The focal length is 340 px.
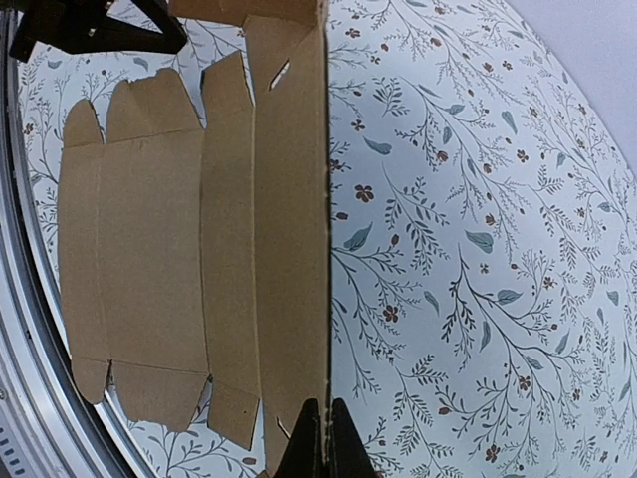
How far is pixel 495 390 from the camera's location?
265mm

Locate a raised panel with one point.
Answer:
(289, 199)

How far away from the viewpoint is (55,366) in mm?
219

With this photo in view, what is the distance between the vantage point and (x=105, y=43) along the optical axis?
15.7 centimetres

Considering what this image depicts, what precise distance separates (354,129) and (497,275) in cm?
19.2

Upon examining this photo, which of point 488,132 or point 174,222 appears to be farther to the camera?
point 488,132

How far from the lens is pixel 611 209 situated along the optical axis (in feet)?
1.11

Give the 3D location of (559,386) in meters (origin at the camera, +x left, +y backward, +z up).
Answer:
(-0.255, -0.274, -0.159)

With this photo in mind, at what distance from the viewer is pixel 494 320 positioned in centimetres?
28.1

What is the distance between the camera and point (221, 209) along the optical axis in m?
0.20

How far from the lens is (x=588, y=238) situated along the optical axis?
1.052 feet

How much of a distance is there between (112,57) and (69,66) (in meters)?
0.06

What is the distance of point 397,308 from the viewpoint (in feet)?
0.89

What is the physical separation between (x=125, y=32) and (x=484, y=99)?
1.187 ft

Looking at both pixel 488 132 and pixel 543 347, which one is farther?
pixel 488 132

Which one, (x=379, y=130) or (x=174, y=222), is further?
(x=379, y=130)

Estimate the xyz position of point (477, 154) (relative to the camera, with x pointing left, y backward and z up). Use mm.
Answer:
(-163, -319, 85)

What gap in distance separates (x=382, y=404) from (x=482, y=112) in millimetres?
318
